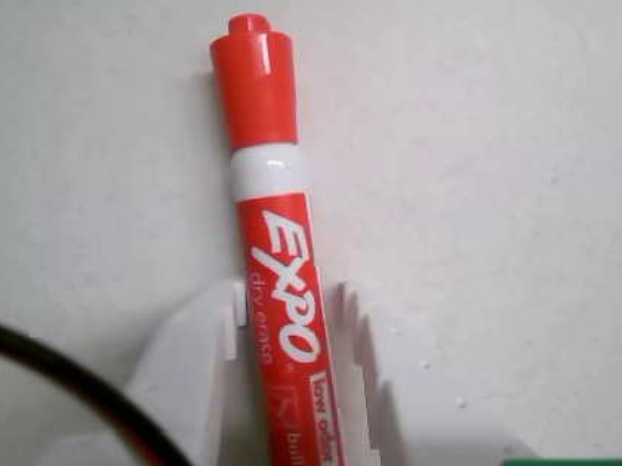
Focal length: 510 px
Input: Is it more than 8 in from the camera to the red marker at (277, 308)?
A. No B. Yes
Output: A.
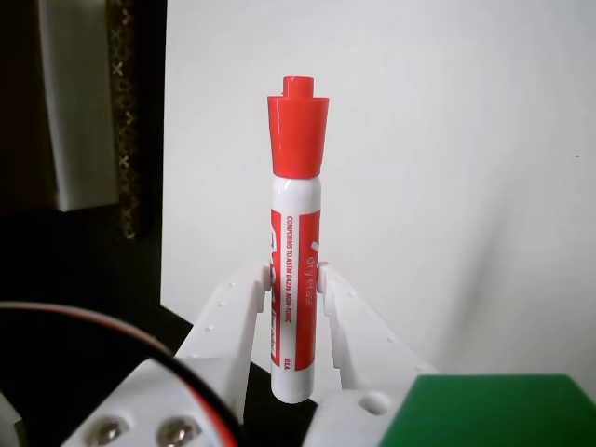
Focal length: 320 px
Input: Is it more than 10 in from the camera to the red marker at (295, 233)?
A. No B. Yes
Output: A.
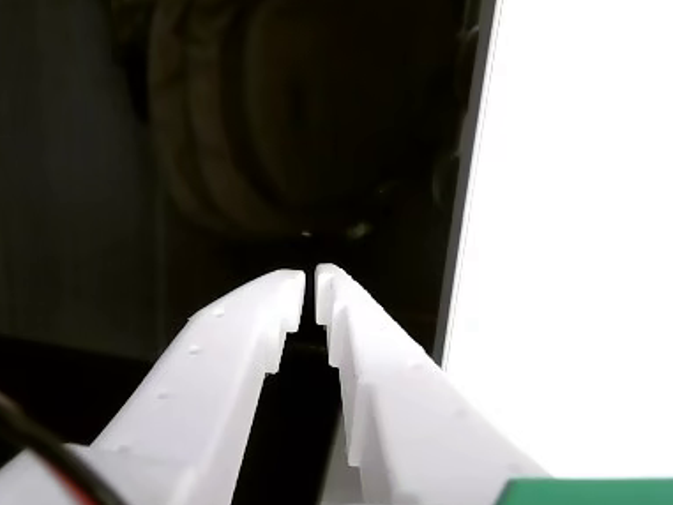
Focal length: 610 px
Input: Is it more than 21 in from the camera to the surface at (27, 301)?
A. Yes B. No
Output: A.
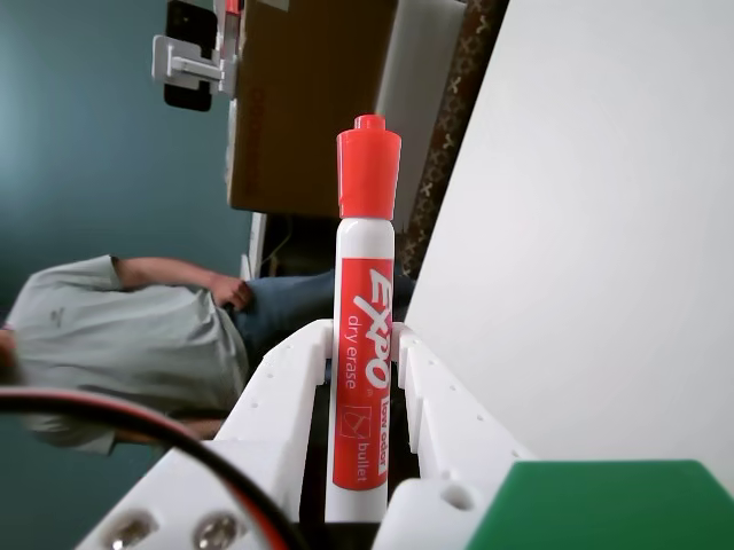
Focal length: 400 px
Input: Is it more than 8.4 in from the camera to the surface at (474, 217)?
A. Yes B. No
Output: A.
